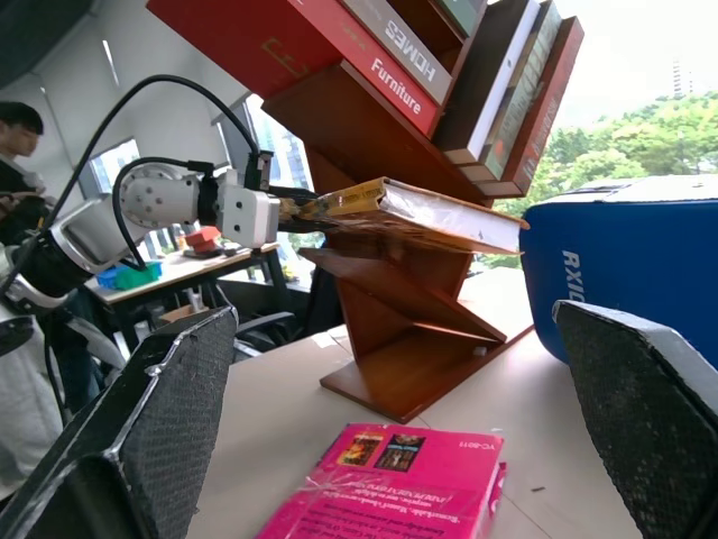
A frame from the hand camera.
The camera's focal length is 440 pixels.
Looking at this photo, what's the depth of pixel (268, 61)?
(a) 43.1 cm (b) 20.5 cm
Answer:
(a) 43.1 cm
Which has the larger distance to the camera, the book at pixel (425, 212) or pixel (450, 36)?
(a) the book at pixel (425, 212) (b) pixel (450, 36)
Answer:
(b) pixel (450, 36)
Estimate the distance between the camera and pixel (392, 80).
(a) 43.0 cm (b) 13.8 cm (c) 29.4 cm (d) 20.2 cm
Answer:
(a) 43.0 cm
Quick one: pixel (268, 18) or pixel (319, 87), which is farther out from the camera?
(a) pixel (268, 18) (b) pixel (319, 87)
Answer:
(b) pixel (319, 87)
Checking: how far is pixel (475, 147) from my camera right now?
(a) 72.0 cm (b) 29.1 cm (c) 45.8 cm (d) 113.3 cm
Answer:
(c) 45.8 cm
What depth does the camera see pixel (365, 209) at?
(a) 111.8 cm (b) 31.0 cm (c) 58.9 cm
Answer:
(b) 31.0 cm
Estimate the true distance between the book at pixel (425, 212) and pixel (450, 36).
(a) 63.0 cm (b) 133.1 cm (c) 29.8 cm
Answer:
(c) 29.8 cm
Now find how far pixel (268, 61) is from pixel (268, 18).
(a) 19.7 cm (b) 11.0 cm (c) 6.1 cm (d) 35.5 cm
Answer:
(c) 6.1 cm
